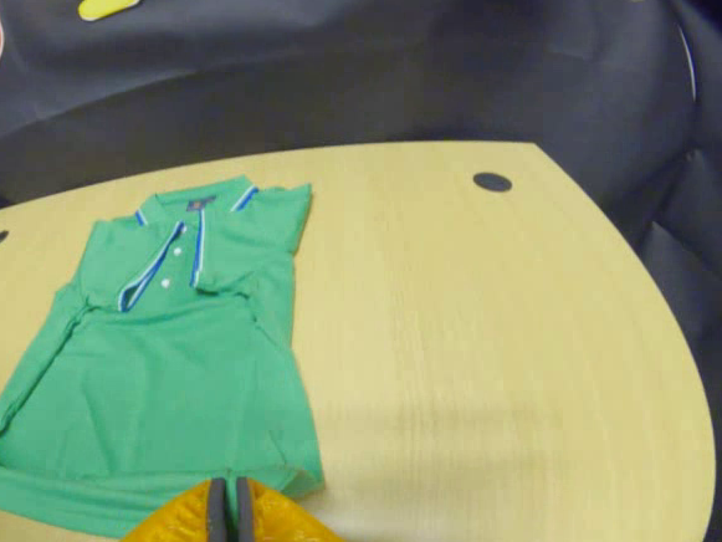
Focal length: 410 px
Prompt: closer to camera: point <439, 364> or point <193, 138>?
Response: point <439, 364>

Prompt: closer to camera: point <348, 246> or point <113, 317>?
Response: point <113, 317>

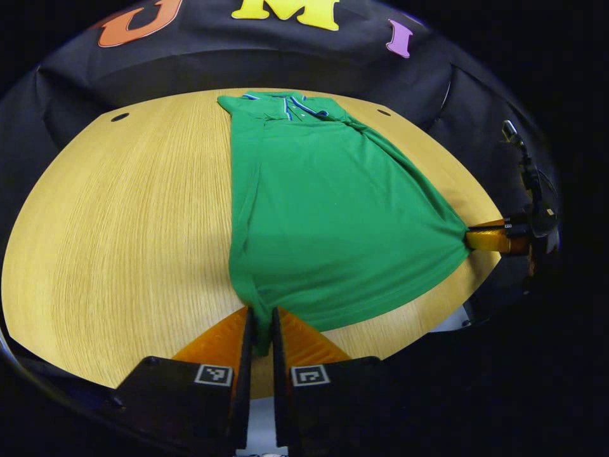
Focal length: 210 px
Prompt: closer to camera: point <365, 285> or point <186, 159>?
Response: point <365, 285>

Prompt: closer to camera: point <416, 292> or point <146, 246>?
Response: point <146, 246>

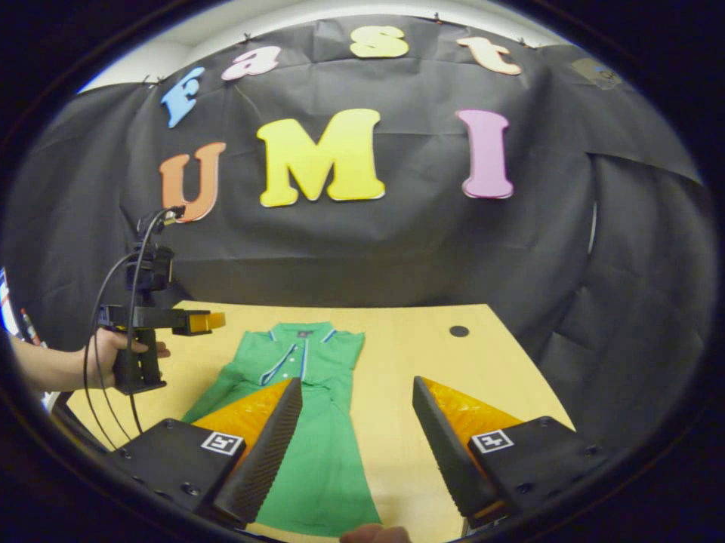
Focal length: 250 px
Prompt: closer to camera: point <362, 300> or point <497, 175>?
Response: point <497, 175>

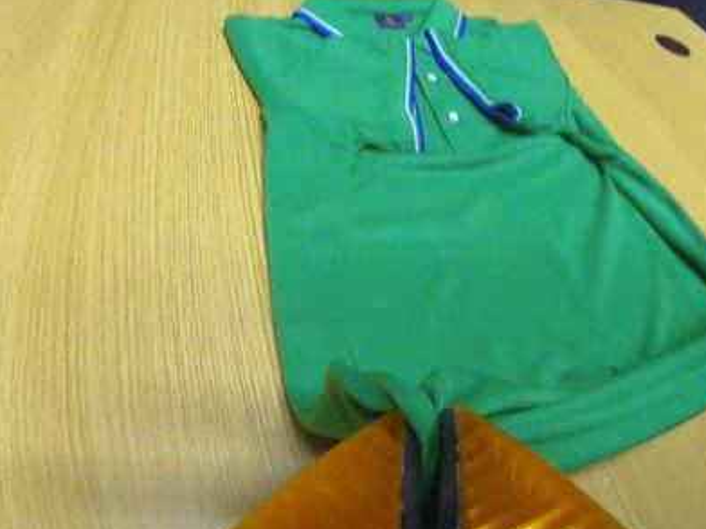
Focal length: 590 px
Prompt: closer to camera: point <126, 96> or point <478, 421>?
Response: point <478, 421>

